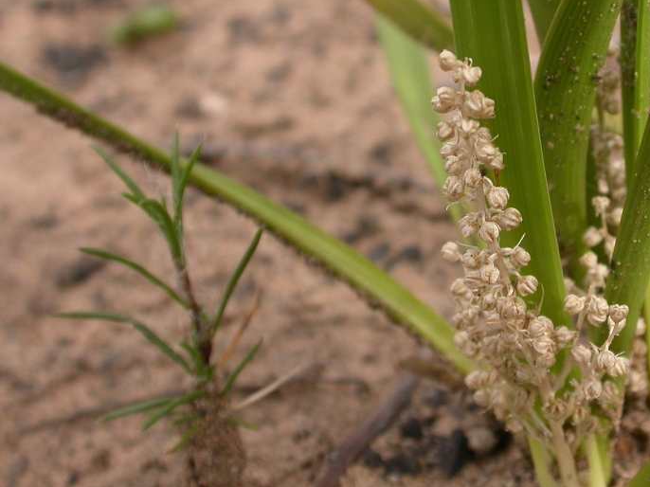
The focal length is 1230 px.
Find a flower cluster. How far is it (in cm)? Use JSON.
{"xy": [504, 293], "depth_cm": 16.8}
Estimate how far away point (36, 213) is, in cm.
29.7
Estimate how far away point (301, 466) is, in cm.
21.7
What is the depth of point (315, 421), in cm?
22.7
